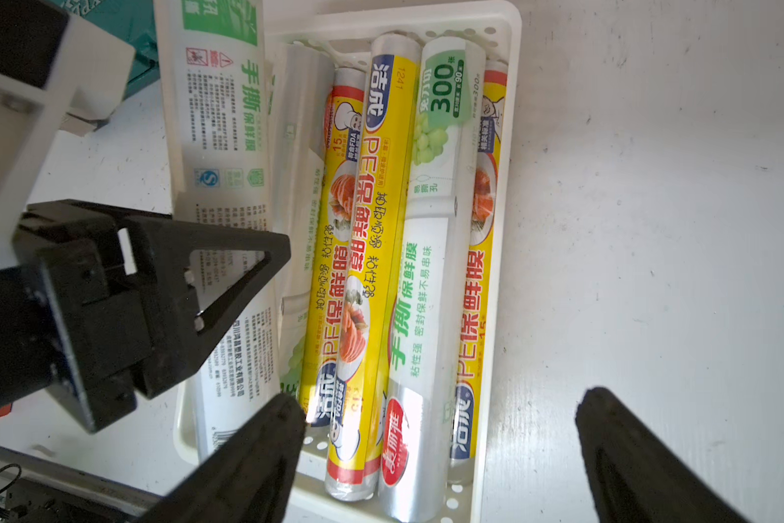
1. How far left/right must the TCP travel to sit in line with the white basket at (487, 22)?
1.5 inches right.
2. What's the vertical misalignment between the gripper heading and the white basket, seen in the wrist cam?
4.0 inches up.
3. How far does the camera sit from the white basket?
Roughly 9.0 inches.
